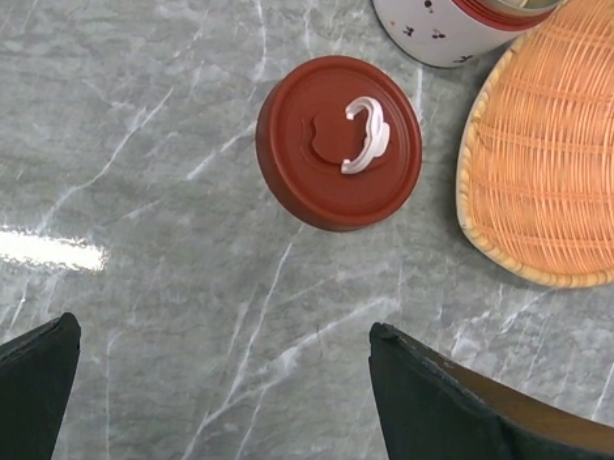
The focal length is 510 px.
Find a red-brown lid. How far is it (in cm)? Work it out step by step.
Position in the image: (306, 136)
Edge pixels: (306, 62), (370, 224)
Span in the image = sqrt((370 - 306)^2 + (224 - 62)^2) = 174 px
Real span: about 11.2 cm
Distance = focal length * real span / span in the image = 510 * 11.2 / 174 = 32.8 cm
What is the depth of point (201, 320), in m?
0.31
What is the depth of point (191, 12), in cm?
32.6
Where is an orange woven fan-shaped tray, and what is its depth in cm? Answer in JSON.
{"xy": [559, 183], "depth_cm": 40.2}
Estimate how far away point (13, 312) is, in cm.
28.2
